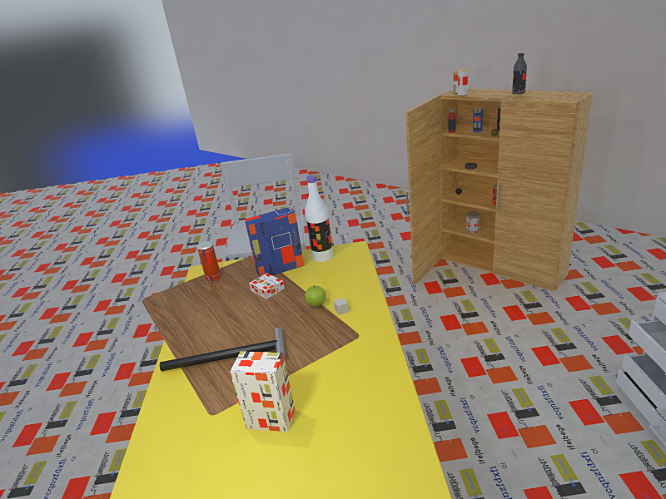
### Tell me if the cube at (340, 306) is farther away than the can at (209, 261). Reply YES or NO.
NO

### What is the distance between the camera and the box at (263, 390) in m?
0.99 m

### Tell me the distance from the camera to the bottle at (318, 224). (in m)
1.61 m

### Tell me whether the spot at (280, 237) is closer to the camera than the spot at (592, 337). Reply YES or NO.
YES

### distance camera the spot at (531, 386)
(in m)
2.16 m

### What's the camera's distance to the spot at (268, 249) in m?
1.59 m

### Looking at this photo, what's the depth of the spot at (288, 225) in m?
1.58 m

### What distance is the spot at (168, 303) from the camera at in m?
1.55 m

